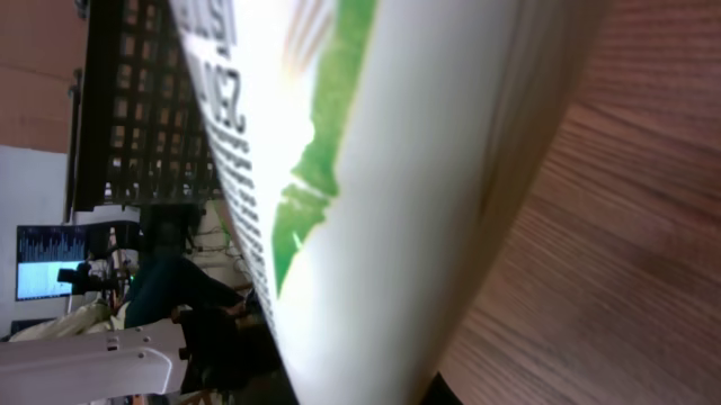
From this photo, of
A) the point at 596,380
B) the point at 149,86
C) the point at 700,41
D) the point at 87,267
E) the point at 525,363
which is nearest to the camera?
the point at 700,41

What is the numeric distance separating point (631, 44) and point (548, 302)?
0.179 m

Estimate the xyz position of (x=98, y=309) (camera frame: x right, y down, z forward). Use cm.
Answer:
(-138.2, 58.4, 193.2)

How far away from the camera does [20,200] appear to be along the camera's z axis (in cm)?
233.5

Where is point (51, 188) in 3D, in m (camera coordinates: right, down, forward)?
(-2.028, -0.082, 2.396)

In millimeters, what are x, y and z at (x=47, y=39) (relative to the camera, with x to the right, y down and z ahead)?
(-557, -290, 652)

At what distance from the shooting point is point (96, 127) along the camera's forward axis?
0.418m

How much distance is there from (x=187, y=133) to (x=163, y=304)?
1549 millimetres

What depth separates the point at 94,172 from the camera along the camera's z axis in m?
0.432

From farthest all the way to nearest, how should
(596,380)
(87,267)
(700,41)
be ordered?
(87,267)
(596,380)
(700,41)

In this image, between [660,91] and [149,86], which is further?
[149,86]

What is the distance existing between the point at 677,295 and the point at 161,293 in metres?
1.937

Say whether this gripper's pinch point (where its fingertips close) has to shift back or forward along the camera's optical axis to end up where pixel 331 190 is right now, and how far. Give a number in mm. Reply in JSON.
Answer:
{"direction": "back", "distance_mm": 37}

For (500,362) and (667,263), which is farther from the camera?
(500,362)

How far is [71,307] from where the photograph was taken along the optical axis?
213.0 centimetres

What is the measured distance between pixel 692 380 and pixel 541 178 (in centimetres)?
14.4

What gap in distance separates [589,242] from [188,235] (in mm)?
4076

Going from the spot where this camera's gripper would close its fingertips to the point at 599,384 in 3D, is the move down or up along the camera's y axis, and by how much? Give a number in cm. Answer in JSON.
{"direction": "down", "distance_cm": 8.3}

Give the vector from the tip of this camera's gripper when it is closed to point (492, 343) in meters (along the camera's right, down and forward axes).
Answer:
(0.109, 0.080, 0.197)

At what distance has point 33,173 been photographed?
7.635 feet

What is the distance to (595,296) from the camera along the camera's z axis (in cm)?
23.8

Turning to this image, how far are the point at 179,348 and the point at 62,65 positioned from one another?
0.616 m

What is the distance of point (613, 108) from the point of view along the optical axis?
236 mm

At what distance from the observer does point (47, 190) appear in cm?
239.0

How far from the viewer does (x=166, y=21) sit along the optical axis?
42.9cm

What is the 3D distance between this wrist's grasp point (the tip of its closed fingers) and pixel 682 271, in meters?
0.215
